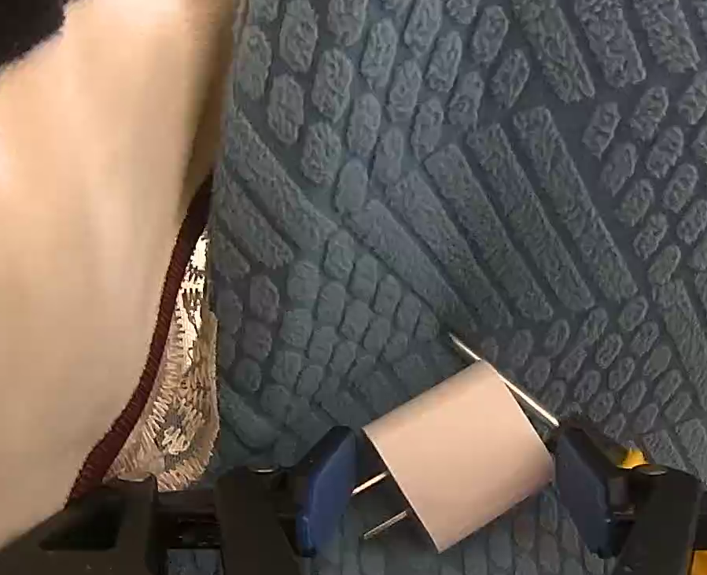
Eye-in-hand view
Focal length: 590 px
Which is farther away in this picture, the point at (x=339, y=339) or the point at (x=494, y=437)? The point at (x=339, y=339) is further.
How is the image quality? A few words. Fairly clear, slightly soft and grainy.
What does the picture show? A gripper holds a white plug with metal prongs over a blue textured fabric, with pale fabric and a patterned, dark red-edged piece at the left.
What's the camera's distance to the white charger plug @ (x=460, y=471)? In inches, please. Looks like 5.3 in.
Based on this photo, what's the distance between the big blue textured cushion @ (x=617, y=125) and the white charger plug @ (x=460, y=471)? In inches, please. It comes to 3.9 in.
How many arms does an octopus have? An octopus has eight arms.
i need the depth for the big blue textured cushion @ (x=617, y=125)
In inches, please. Maybe 5.6 in.
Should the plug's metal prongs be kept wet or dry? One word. Dry
